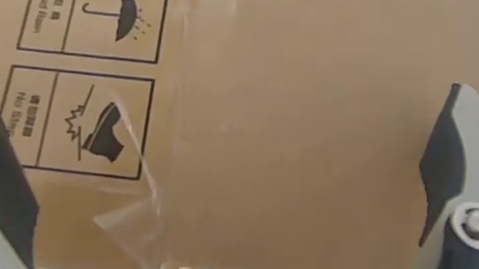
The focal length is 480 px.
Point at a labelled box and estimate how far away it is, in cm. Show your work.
Pixel: (90, 121)
Endpoints: (70, 172), (80, 72)
Span in the image = √((80 - 70)² + (172 - 72)²) = 100 px
Actual span ≈ 3.2 cm
Depth = focal length · actual span / span in the image = 480 · 3.2 / 100 = 15.4 cm
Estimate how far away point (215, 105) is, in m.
0.15
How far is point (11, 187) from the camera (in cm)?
10.5
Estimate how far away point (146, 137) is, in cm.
14.8
